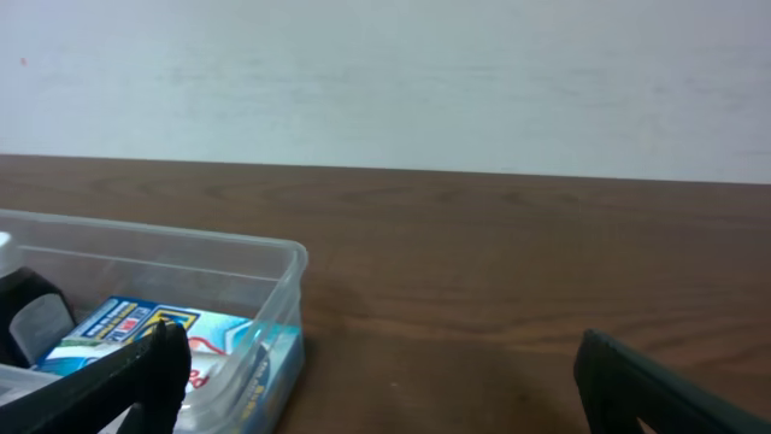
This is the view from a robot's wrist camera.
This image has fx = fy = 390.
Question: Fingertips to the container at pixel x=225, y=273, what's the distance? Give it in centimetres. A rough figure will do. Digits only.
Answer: 24

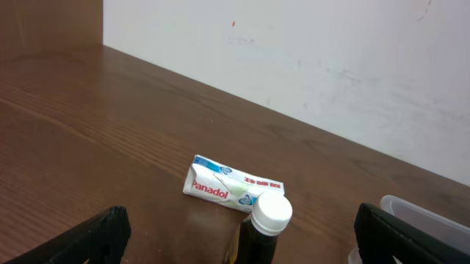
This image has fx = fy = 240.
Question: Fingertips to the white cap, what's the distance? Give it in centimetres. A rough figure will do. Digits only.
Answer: 10

